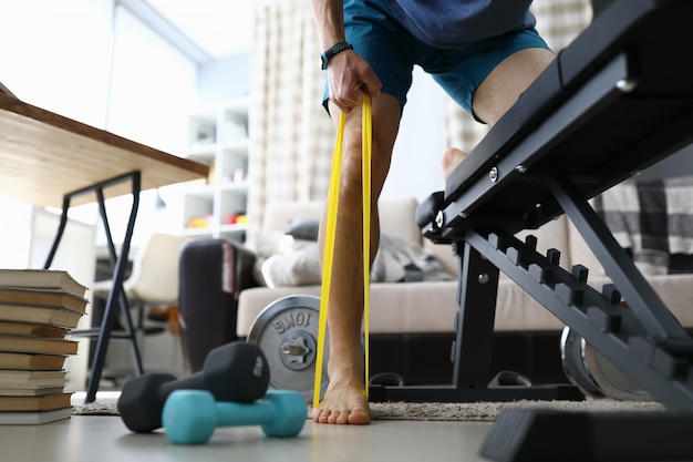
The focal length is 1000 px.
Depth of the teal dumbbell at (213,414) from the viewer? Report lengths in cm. The teal dumbbell at (213,414) sits about 136.2 cm away.
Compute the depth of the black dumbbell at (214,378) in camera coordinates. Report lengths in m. I'd estimate 1.394 m.
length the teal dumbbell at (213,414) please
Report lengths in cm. That's around 20.0 cm.
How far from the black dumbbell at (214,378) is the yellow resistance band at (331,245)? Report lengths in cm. Estimated: 51.0 cm.
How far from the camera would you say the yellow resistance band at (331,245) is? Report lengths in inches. It's 72.6 in away.
